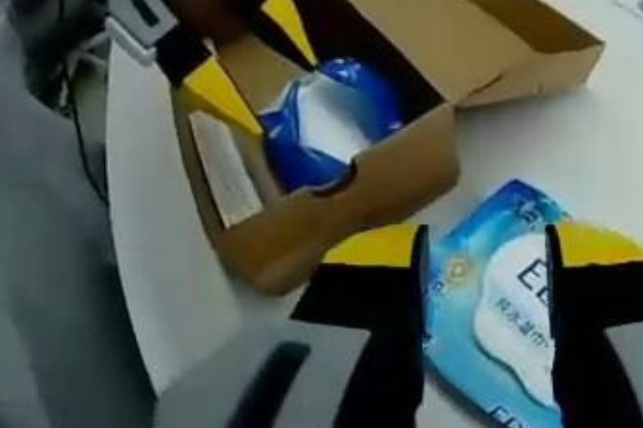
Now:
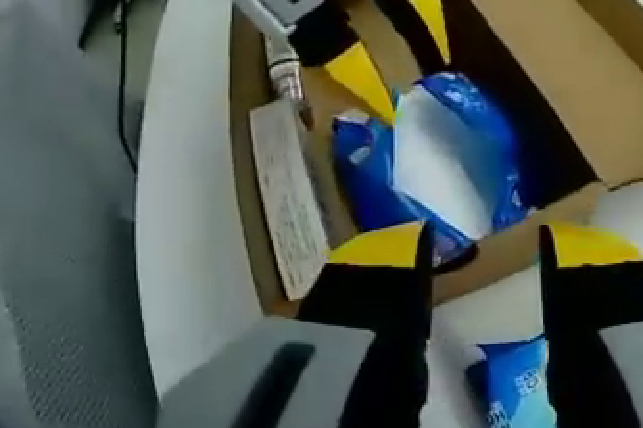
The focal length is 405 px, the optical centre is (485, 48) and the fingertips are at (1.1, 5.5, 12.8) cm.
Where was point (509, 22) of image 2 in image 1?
[379, 9]
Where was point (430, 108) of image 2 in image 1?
[327, 87]
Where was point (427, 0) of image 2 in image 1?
[280, 7]
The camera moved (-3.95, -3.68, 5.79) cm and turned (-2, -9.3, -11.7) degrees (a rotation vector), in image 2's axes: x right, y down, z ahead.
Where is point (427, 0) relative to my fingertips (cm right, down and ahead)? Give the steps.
In image 1: (280, 7)
Lens distortion: too large to triangulate
Depth ~ 20.7 cm
Right of the camera = (x - centre x) * depth / focal length = (427 - 485) * 20.7 / 405 = -3.0 cm
Down from the camera = (y - centre y) * depth / focal length = (0 - 48) * 20.7 / 405 = -2.5 cm
From the fingertips = (right, down, depth) - fingertips = (-3.0, -2.5, 20.7) - (1.1, 5.5, 12.8) = (-4.1, -8.0, 7.9) cm
Between the fingers? no
